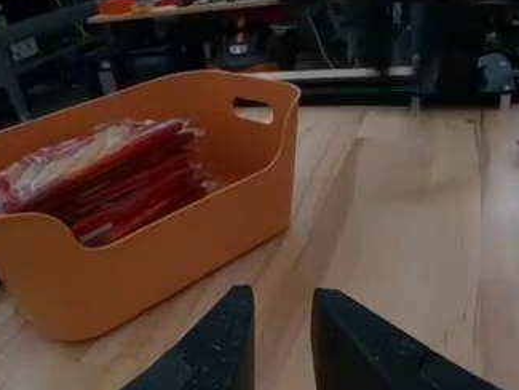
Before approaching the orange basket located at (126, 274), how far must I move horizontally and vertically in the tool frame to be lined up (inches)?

3.6 in to the left / 4.0 in down.

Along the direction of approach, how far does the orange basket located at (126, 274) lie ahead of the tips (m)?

0.229 m.

